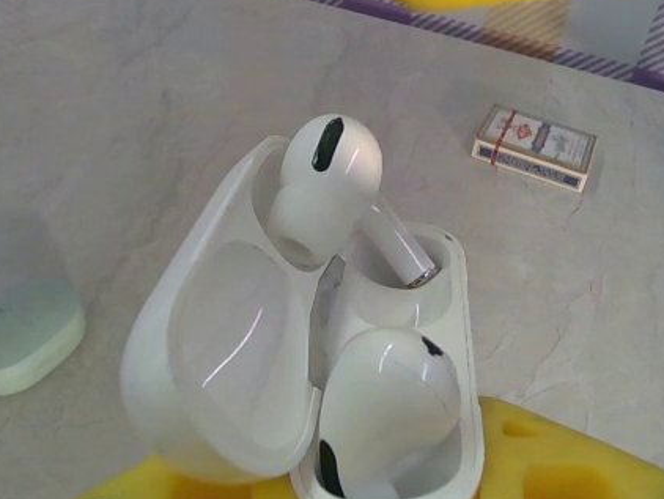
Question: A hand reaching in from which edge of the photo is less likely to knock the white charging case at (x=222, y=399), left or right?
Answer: right

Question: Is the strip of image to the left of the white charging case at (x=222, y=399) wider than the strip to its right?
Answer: no

